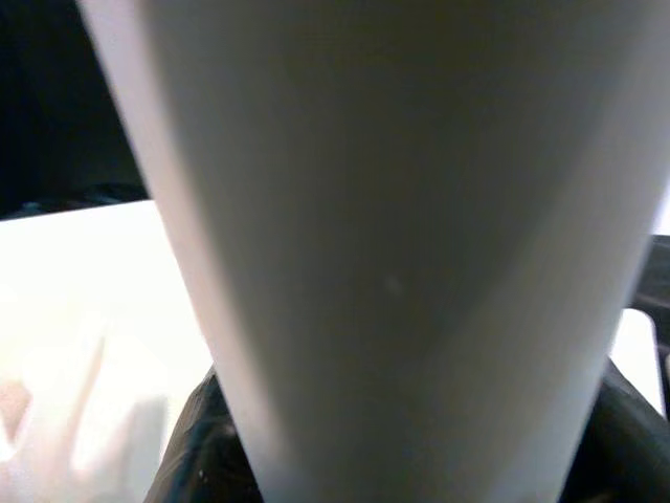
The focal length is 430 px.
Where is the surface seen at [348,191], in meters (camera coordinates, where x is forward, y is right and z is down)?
(0.042, 0.001, -0.006)

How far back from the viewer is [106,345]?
0.651 ft

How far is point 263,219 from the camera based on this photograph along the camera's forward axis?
0.148 feet

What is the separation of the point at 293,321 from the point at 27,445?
0.551ft

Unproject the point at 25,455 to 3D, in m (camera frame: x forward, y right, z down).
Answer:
(0.154, -0.115, 0.076)

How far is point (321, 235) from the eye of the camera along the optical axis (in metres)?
0.044

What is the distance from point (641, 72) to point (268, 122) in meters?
0.035

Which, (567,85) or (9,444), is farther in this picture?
(9,444)

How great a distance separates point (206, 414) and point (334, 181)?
1.67 inches

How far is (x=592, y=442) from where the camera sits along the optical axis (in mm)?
63

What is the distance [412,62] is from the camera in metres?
0.037

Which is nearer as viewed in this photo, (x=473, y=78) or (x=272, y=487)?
(x=473, y=78)

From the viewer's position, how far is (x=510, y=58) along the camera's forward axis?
1.47 inches

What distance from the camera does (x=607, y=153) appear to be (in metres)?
0.043

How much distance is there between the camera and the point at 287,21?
3.6cm

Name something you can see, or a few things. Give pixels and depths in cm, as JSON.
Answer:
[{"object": "leg", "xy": [388, 240], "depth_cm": 4.4}]

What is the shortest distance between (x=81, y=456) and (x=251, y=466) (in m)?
0.131

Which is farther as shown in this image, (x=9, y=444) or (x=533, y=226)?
(x=9, y=444)
